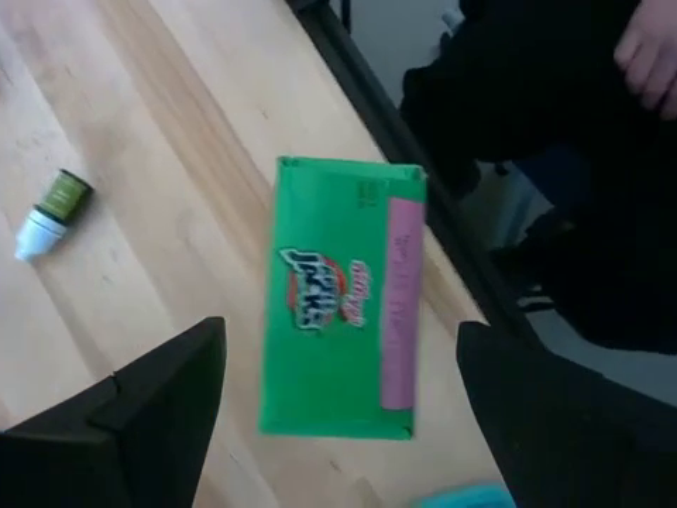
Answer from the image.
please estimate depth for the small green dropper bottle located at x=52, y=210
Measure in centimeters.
20.5 centimeters
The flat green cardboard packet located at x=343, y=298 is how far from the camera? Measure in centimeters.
11.6 centimeters
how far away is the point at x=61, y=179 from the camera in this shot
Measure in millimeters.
207 millimeters
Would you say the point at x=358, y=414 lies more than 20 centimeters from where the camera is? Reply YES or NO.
NO
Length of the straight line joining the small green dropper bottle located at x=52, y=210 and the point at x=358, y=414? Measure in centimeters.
17.7 centimeters
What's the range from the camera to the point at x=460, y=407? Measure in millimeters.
245 millimeters
